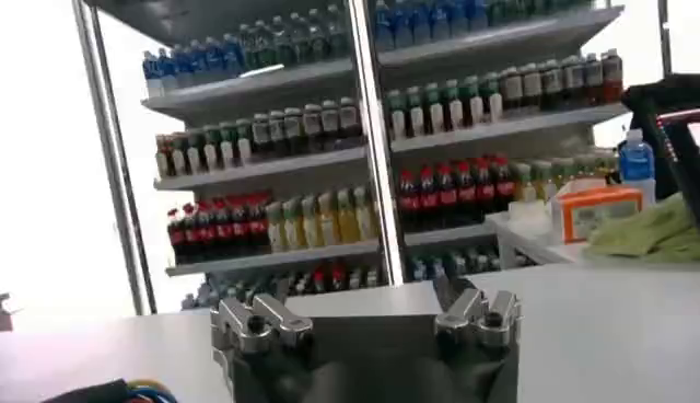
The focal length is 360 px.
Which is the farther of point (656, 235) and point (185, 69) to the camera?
point (185, 69)

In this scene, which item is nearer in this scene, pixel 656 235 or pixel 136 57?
pixel 656 235

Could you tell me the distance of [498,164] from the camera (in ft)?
4.446

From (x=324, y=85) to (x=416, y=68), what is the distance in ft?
1.260

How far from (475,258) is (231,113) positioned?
127.6 cm

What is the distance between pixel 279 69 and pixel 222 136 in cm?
35.3

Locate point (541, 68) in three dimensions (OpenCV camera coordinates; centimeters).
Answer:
(69.1, -51.4, 132.2)

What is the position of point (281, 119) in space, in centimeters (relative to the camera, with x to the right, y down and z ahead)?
(-28.8, -35.1, 143.9)

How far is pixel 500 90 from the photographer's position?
1.341 metres

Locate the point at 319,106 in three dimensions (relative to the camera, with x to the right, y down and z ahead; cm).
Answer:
(-13.5, -39.9, 142.7)

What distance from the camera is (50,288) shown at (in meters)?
2.290

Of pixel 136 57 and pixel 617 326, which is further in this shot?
pixel 136 57

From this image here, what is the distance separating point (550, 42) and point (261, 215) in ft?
4.362

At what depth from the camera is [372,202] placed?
1403 mm

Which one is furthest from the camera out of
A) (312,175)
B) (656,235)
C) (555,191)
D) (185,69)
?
(312,175)

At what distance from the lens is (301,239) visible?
1.428m

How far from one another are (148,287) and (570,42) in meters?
1.948

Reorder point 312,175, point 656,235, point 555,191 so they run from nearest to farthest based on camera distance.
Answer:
point 656,235
point 555,191
point 312,175

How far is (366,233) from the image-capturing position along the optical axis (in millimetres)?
1391

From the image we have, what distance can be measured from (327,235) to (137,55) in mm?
1677

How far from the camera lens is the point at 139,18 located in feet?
4.723

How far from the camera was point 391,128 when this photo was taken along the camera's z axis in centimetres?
138.4

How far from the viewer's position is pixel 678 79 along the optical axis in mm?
1073
